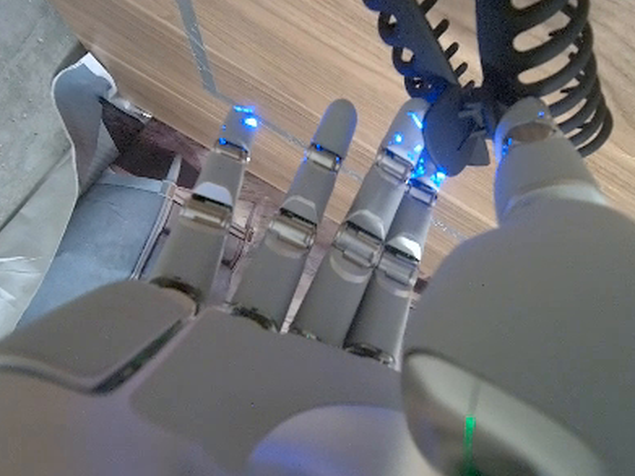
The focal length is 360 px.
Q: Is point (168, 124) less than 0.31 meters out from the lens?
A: No
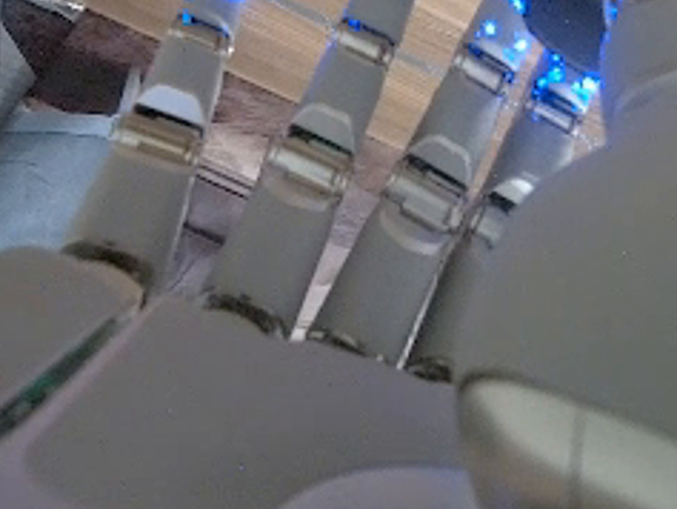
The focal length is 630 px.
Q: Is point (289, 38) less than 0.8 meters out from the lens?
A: Yes
